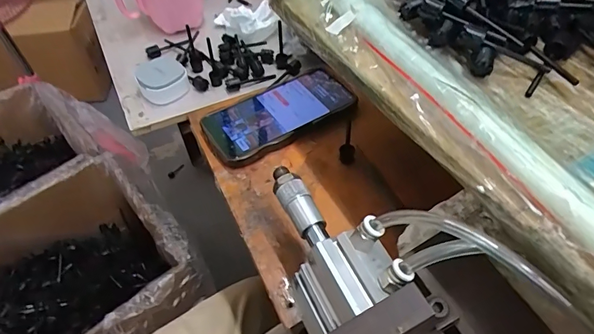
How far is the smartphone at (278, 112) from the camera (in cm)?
45.4
